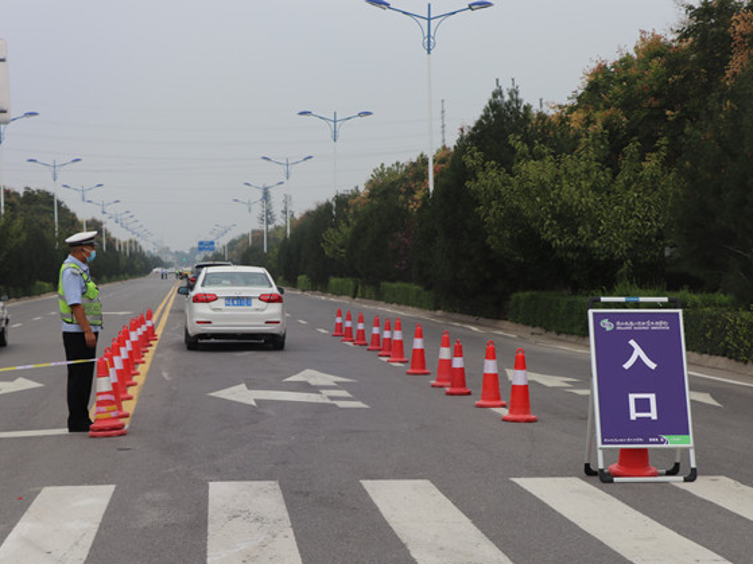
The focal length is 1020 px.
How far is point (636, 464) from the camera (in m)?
7.633
